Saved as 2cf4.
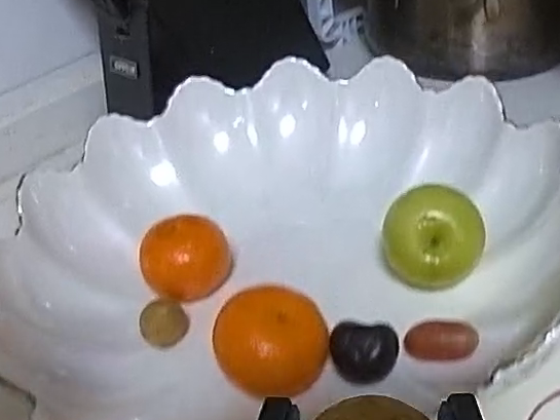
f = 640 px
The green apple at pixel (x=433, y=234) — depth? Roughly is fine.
Approximately 11 inches
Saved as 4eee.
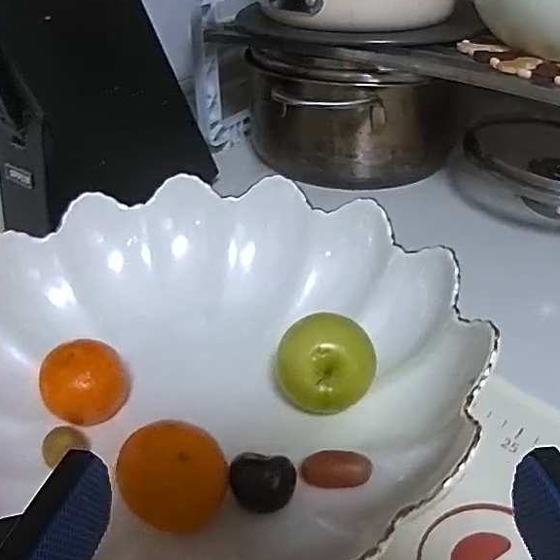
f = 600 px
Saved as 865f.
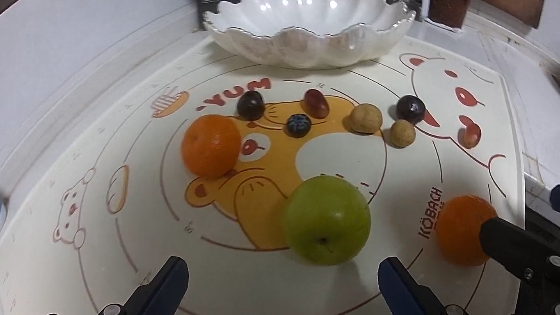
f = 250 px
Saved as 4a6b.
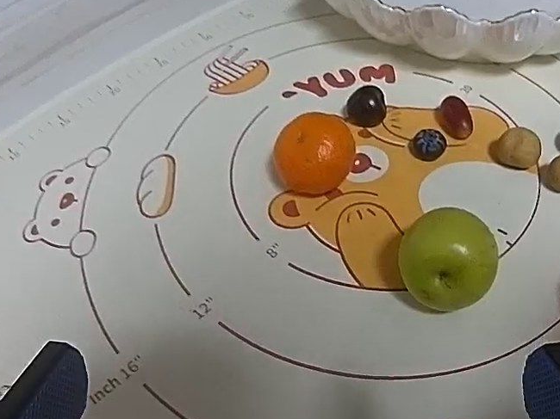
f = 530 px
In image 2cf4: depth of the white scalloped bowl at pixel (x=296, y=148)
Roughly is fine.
Approximately 15 inches
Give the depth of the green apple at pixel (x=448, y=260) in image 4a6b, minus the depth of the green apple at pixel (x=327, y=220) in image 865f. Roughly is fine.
4 inches
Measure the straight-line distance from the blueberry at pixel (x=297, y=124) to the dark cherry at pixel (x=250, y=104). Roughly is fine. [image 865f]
Approximately 2 inches
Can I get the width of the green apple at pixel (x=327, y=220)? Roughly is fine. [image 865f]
Approximately 2 inches
